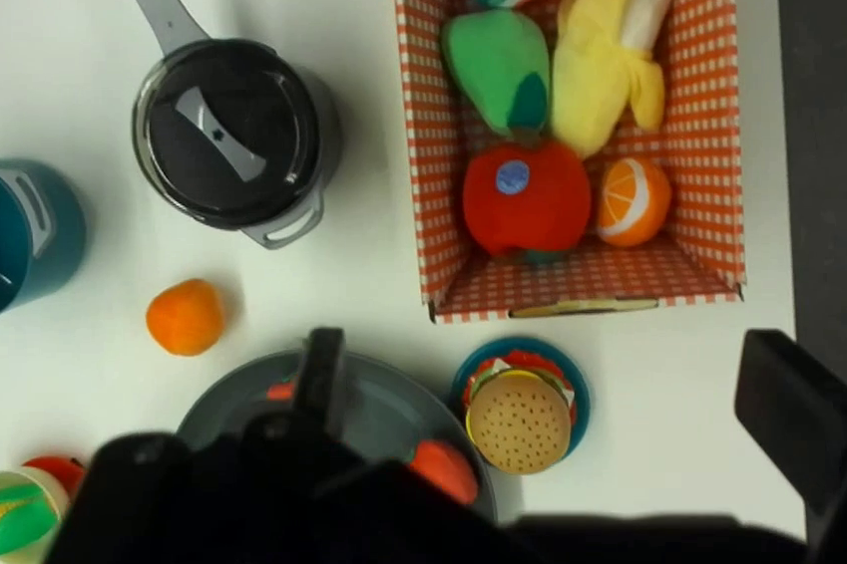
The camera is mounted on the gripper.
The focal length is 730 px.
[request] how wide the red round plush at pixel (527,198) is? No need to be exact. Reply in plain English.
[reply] The red round plush at pixel (527,198): about 81 mm.
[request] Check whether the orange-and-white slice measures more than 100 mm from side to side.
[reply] No.
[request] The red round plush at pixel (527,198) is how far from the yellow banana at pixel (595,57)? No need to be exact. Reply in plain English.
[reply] Roughly 92 mm in a straight line.
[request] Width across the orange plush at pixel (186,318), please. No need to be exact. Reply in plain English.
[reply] About 60 mm, judging by the image.
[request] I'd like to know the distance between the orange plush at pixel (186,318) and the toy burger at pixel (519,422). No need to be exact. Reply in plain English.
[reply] 244 mm
